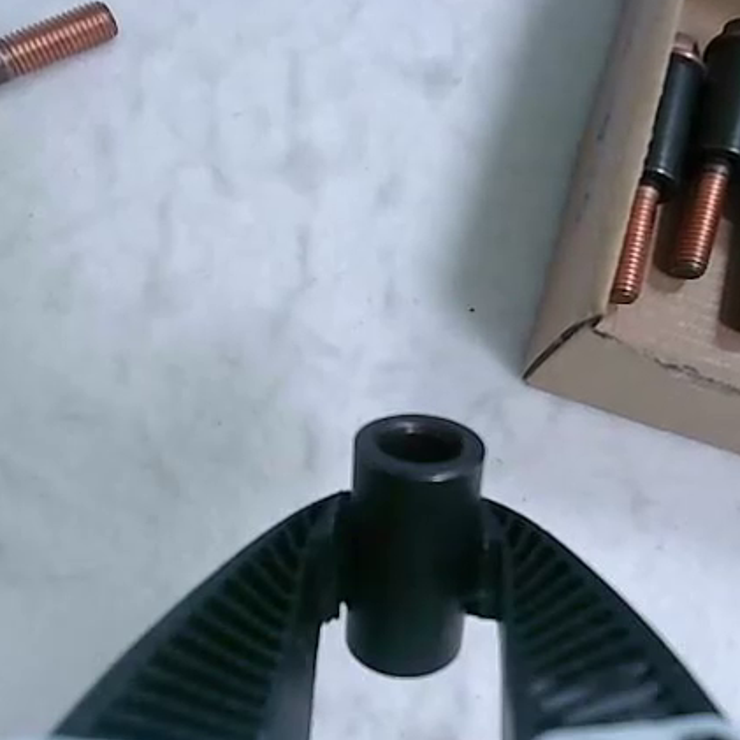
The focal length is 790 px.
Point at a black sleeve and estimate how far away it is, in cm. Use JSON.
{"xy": [417, 563], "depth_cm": 12.0}
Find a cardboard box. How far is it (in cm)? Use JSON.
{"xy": [582, 280], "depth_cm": 16.6}
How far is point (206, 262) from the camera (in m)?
0.196
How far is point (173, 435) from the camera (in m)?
0.185
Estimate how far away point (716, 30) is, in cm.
23.7
